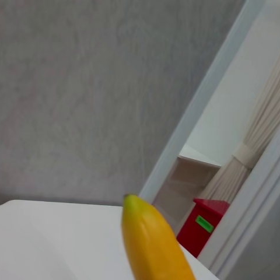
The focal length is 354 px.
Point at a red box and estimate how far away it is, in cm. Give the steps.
Position in the image: (202, 224)
Edge pixels: (189, 216), (213, 231)
Apparent span = √((213 − 189)² + (231 − 216)²) = 28 px
True span ≈ 12.4 cm
Distance from the camera = focal length × true span / apparent span = 354 × 12.4 / 28 = 156.8 cm
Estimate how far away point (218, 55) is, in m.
0.80
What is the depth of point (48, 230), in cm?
59.9
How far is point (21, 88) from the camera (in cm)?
54.9
